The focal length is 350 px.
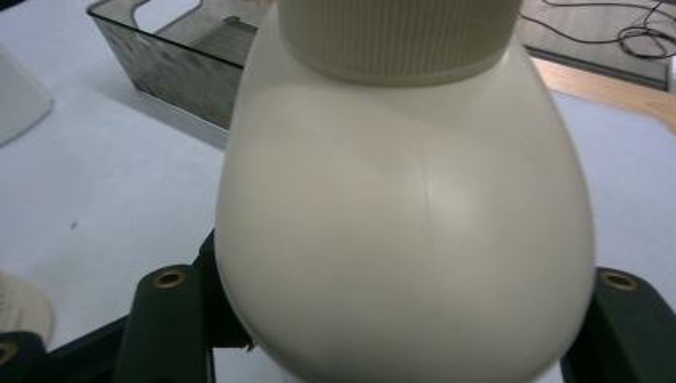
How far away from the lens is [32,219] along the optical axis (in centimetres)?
25.0

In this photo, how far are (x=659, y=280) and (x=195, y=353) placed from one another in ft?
0.934

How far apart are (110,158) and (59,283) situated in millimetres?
106

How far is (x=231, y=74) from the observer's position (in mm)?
235

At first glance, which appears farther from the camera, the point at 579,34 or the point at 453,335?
the point at 579,34

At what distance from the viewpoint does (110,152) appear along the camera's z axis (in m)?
0.288

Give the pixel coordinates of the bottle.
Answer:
(402, 198)

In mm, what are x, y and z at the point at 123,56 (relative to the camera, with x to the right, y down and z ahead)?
(-186, -117, 299)

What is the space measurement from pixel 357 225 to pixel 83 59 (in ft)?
1.428

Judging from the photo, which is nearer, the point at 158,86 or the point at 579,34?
the point at 158,86

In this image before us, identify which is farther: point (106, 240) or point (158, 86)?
point (158, 86)

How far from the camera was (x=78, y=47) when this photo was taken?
380 mm

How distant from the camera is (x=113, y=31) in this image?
10.83 inches

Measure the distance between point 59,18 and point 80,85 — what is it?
15.3 cm

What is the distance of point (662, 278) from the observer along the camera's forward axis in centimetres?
22.2

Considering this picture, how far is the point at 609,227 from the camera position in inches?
9.60

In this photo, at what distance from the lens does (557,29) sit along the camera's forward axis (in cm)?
157.9

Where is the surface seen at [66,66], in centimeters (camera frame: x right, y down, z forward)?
(-28.3, -13.0, 35.9)
